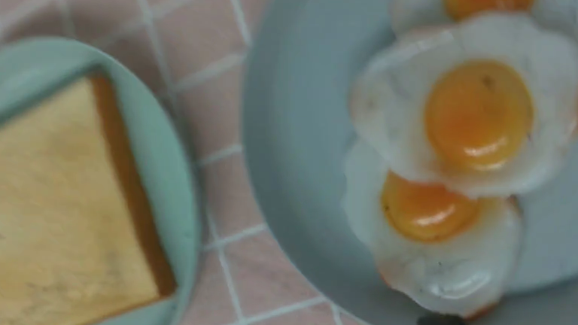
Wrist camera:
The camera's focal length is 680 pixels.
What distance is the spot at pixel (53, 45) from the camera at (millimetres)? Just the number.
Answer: 357
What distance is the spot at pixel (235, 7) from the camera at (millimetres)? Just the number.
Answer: 330
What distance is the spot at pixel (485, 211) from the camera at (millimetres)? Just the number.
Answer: 263
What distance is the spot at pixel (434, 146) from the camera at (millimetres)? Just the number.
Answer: 264
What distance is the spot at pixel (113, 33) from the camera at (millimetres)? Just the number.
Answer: 363
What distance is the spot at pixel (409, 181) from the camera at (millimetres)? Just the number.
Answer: 275
